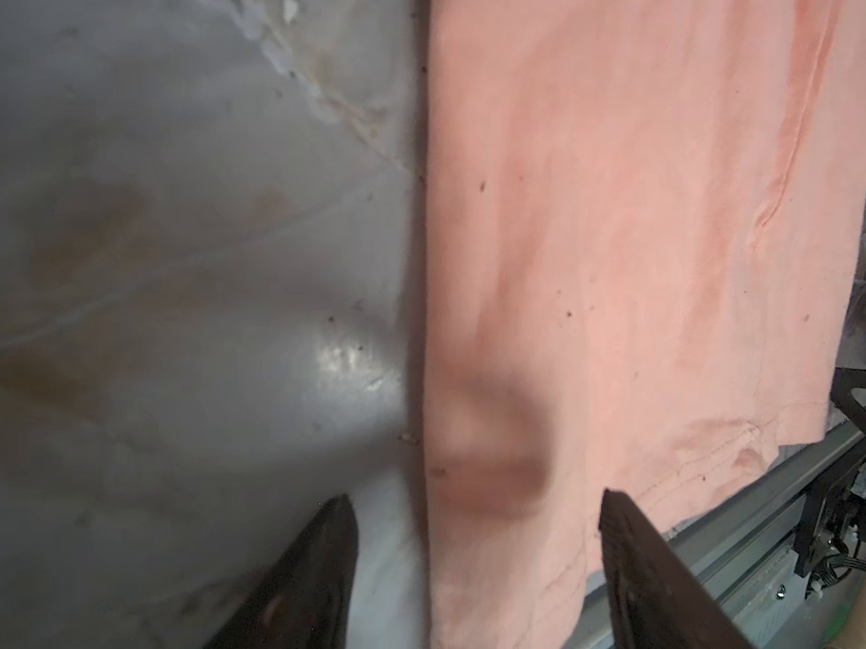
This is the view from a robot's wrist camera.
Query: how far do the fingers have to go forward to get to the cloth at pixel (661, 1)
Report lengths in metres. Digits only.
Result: 0.062
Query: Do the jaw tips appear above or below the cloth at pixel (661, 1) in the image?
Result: below
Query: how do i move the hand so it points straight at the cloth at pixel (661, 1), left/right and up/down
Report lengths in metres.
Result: 0.047 to the right, then 0.092 up
